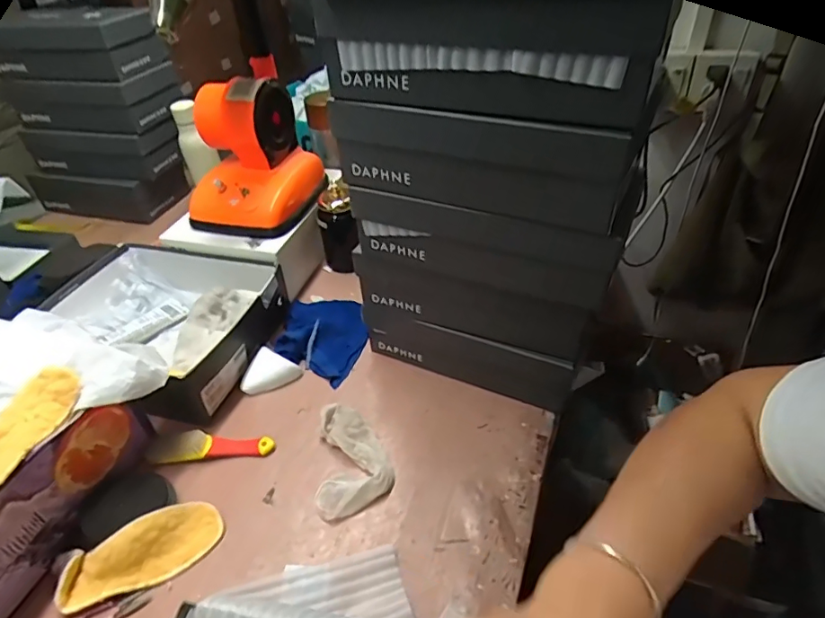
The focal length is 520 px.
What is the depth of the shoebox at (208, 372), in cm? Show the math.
Edge pixels: (67, 283), (210, 425)
Real size ~ 31.4 cm
Size in the image = sqrt((210 - 67)**2 + (425 - 283)**2) = 202 px
Distance = focal length * real size / size in the image = 520 * 31.4 / 202 = 80.8 cm
